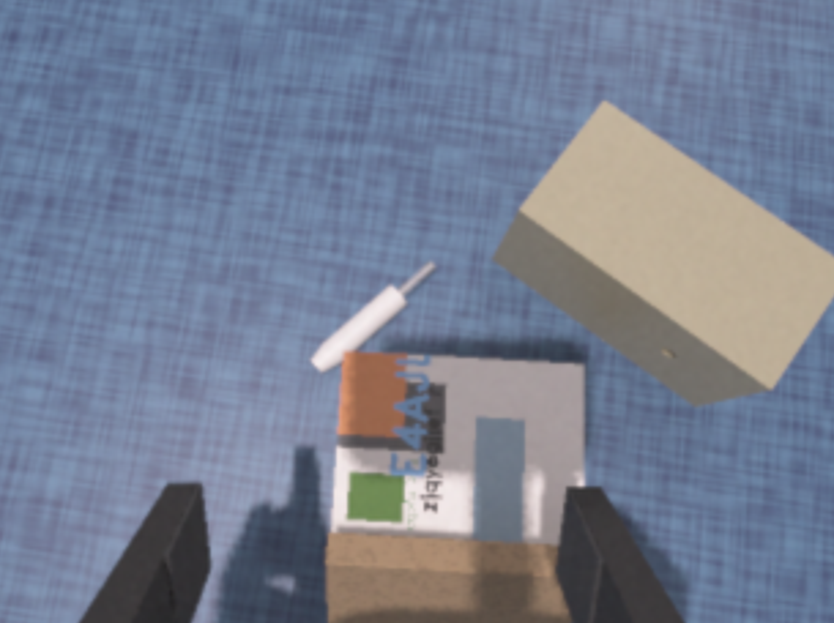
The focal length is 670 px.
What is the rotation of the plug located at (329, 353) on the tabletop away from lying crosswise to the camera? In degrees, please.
43
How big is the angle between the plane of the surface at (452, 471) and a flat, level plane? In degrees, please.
0
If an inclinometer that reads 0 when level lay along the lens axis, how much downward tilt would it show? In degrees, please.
75
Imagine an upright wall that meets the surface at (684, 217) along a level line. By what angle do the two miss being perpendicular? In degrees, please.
0
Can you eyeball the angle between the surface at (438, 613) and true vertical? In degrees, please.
32
